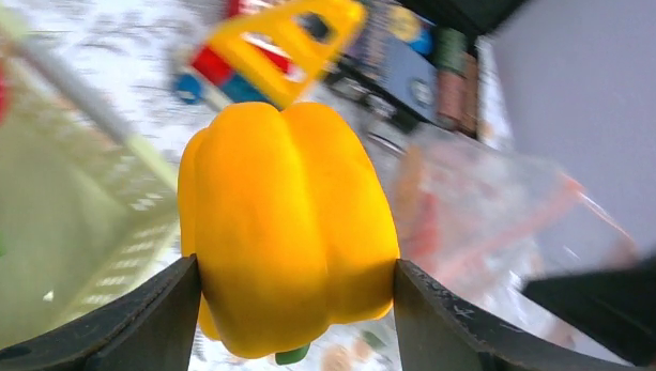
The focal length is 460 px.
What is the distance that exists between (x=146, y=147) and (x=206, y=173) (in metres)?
0.180

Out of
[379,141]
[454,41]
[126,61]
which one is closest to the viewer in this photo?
[126,61]

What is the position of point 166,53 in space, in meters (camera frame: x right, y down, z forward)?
(-0.147, -0.119, 0.414)

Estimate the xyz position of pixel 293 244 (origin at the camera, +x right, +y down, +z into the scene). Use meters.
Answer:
(-0.010, 0.017, 0.129)

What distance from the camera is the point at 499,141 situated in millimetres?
788

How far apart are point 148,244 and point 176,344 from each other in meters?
0.215

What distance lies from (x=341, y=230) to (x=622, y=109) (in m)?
0.757

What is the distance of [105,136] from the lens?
0.296 meters

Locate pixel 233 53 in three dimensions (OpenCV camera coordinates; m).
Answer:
(-0.079, -0.109, 0.385)

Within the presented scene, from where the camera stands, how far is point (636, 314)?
30.2 centimetres

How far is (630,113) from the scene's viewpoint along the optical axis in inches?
28.60

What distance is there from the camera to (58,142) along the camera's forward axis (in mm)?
327

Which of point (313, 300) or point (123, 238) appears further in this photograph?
point (123, 238)

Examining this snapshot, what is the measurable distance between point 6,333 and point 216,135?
25.6 cm

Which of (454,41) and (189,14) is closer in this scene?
(189,14)

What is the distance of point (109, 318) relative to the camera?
88 millimetres

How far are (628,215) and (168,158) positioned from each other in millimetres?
704

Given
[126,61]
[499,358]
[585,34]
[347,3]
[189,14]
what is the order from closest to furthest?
[499,358] → [347,3] → [126,61] → [189,14] → [585,34]

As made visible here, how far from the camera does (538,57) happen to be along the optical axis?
816 millimetres

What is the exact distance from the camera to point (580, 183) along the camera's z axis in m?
0.786

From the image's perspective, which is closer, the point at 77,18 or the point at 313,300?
the point at 313,300

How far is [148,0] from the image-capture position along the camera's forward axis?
0.414m

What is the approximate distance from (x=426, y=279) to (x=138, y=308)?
7.1cm
